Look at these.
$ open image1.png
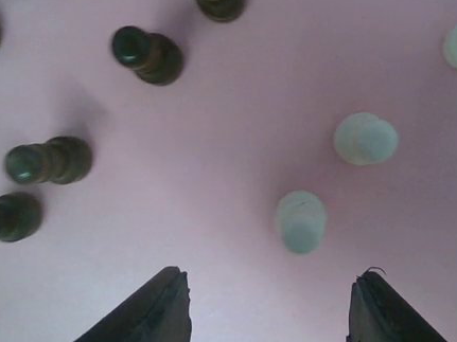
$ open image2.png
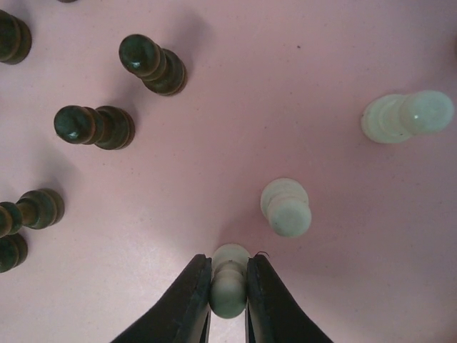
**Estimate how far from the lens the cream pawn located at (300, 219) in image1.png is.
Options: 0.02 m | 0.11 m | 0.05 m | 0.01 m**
0.11 m

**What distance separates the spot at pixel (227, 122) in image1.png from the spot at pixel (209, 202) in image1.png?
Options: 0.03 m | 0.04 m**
0.03 m

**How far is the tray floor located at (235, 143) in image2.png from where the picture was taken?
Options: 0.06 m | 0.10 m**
0.10 m

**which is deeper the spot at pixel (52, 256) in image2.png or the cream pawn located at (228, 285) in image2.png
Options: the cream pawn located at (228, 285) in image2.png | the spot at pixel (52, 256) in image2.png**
the spot at pixel (52, 256) in image2.png

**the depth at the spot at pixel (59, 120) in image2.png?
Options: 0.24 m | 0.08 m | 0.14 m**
0.08 m

